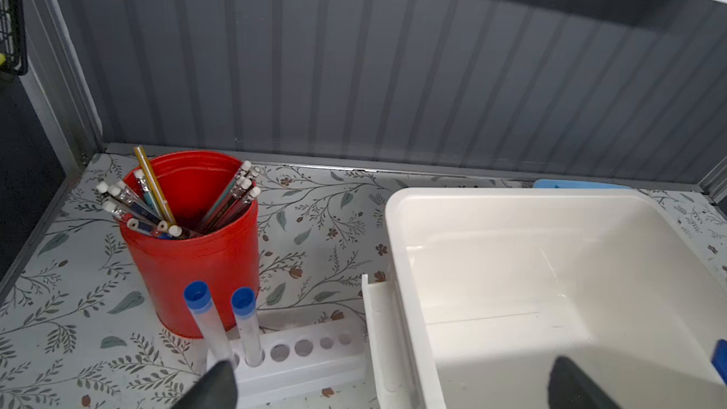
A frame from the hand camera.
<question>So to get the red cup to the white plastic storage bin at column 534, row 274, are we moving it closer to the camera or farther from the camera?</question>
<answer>Farther.</answer>
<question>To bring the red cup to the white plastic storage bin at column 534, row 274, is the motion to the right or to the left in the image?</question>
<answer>Right.</answer>
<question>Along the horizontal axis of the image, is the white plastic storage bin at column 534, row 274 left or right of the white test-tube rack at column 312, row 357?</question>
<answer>Right.</answer>
